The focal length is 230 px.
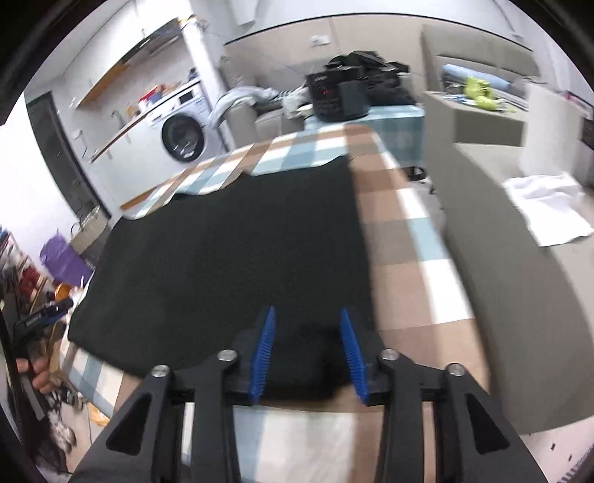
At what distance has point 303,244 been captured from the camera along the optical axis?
258 millimetres

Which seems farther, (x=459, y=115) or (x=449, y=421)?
(x=459, y=115)

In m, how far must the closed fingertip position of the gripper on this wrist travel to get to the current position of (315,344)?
0.057

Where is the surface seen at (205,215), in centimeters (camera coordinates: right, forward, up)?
(-16.9, 35.5, 6.9)

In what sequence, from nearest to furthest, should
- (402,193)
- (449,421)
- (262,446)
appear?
(449,421) < (262,446) < (402,193)

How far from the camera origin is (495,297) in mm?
210

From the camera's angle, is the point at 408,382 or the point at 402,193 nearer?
the point at 408,382

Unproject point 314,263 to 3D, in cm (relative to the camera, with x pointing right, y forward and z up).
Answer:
(0.9, 23.6, -0.8)

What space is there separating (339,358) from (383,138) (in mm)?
1076

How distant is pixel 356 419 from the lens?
13.3 centimetres

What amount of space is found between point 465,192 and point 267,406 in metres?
0.366

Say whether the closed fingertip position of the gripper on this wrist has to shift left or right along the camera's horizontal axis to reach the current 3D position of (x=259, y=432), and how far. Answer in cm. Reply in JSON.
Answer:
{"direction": "left", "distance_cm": 3.8}

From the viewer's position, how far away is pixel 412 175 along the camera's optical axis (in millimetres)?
1125

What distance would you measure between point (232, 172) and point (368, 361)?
22.46 inches

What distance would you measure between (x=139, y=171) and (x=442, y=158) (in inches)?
120.52

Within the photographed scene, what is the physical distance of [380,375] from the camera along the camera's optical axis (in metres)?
0.072

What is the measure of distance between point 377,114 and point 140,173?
2.762 metres

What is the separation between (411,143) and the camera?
0.949m

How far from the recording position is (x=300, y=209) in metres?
0.301

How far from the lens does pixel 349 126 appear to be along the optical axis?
568 mm

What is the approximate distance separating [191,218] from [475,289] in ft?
1.591

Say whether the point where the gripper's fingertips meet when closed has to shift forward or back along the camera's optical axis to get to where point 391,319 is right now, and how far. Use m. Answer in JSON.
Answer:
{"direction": "forward", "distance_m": 0.052}

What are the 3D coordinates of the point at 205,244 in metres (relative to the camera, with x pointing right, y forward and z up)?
(-0.141, 0.299, 0.016)

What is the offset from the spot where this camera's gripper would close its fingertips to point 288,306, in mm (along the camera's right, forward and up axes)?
(-17, 77, -10)

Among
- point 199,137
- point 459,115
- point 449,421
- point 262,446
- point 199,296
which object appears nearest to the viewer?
point 449,421

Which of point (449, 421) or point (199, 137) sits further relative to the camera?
point (199, 137)

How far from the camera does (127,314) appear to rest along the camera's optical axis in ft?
0.803
